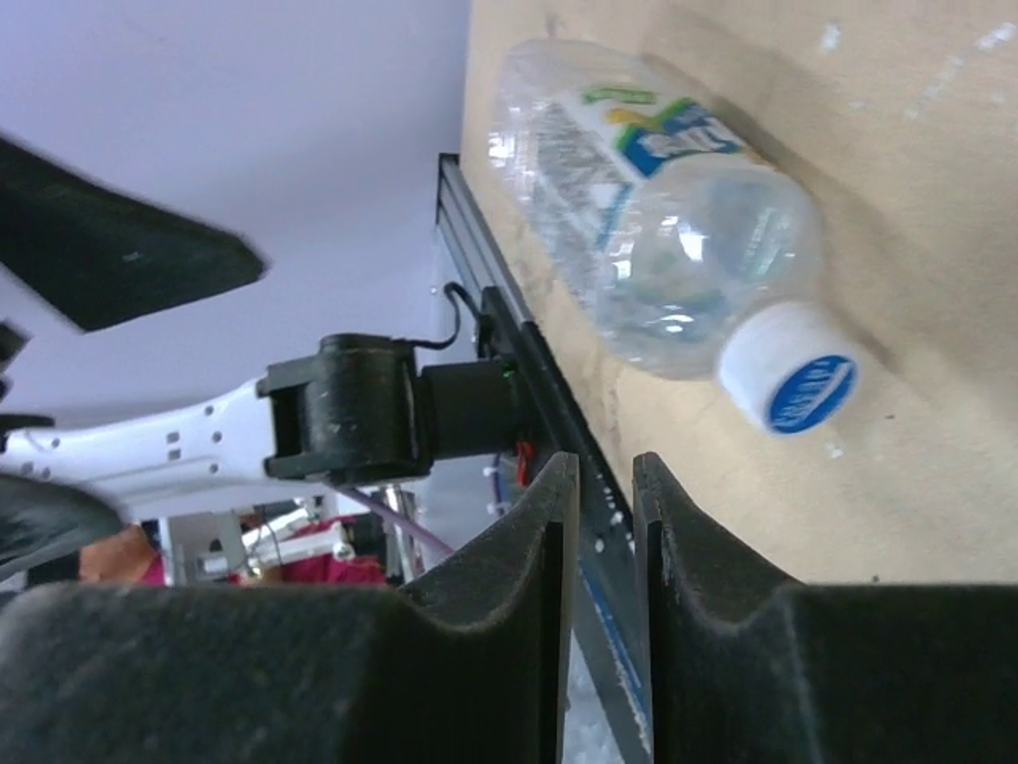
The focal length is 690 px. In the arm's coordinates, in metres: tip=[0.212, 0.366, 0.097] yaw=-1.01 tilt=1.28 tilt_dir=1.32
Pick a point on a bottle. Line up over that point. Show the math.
Bottle: pixel (676, 226)
Where the gripper would land: (901, 433)
Error right in the picture ≈ -0.022 m
Error up in the picture ≈ 0.054 m
Picture right, in the arm's axes = (cos(yaw), sin(yaw)) = (cos(-1.01), sin(-1.01)) = (0.532, -0.847)
Picture up, in the arm's axes = (-sin(yaw), cos(yaw)) = (0.847, 0.532)
Move = error right × picture right + error up × picture up = -0.022 × (0.532, -0.847) + 0.054 × (0.847, 0.532) = (0.034, 0.047) m
Goal = tip + move = (0.212, 0.366) + (0.034, 0.047) = (0.246, 0.413) m
Distance to move = √(0.034² + 0.047²) = 0.058 m
Lined up before moving (within 0.02 m)? 0.058 ≥ 0.02, so no
